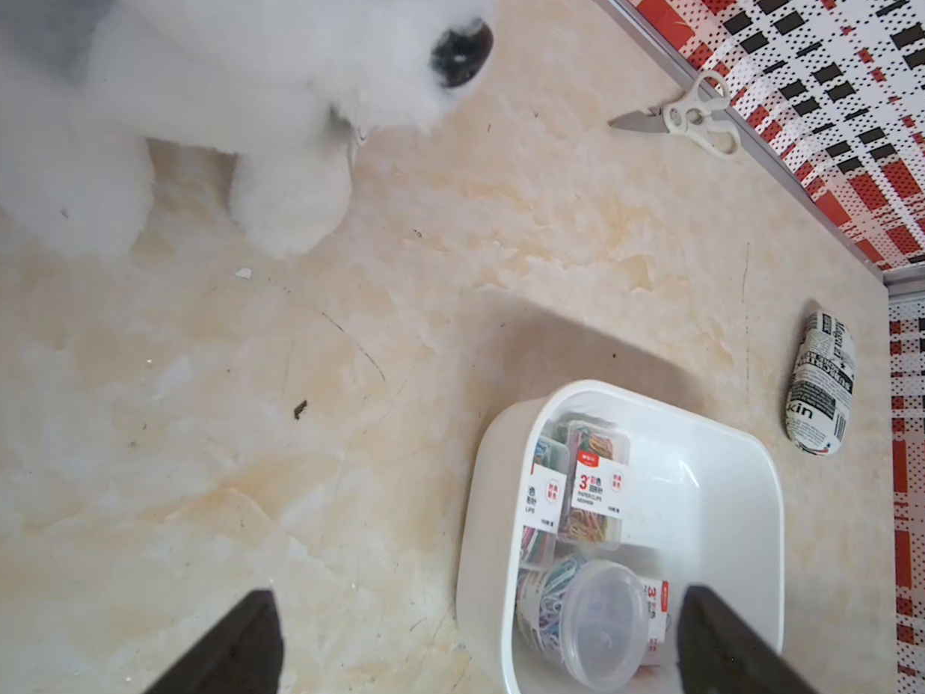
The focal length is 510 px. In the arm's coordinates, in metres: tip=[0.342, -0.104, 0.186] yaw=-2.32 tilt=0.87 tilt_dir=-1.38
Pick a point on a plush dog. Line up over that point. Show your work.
Plush dog: pixel (252, 21)
Spot straight below the gripper: (261, 509)
Offset right in the picture ~ -0.045 m
Offset up in the picture ~ 0.110 m
Picture right, in the arm's axes = (cos(yaw), sin(yaw)) = (cos(-2.32), sin(-2.32)) = (-0.681, -0.732)
Picture up, in the arm's axes = (-sin(yaw), cos(yaw)) = (0.732, -0.681)
Move = offset right * picture right + offset up * picture up = -0.045 * (-0.681, -0.732) + 0.110 * (0.732, -0.681) = (0.111, -0.042) m
Goal = tip + move = (0.342, -0.104) + (0.111, -0.042) = (0.453, -0.146) m
Distance to move = sqrt(0.111**2 + (-0.042)**2) = 0.119 m
Already lined up (within 0.02 m)? 0.119 >= 0.02, so no
